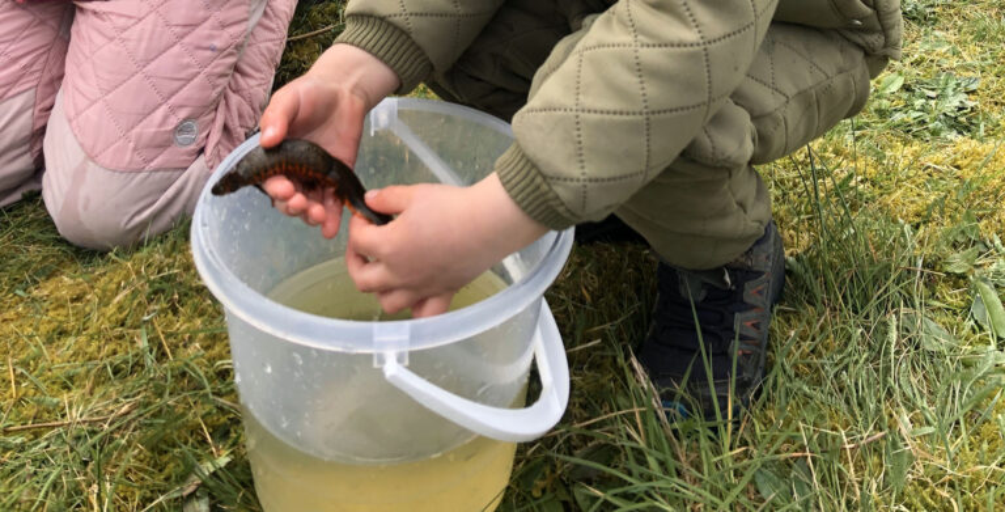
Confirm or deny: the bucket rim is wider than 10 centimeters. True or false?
true

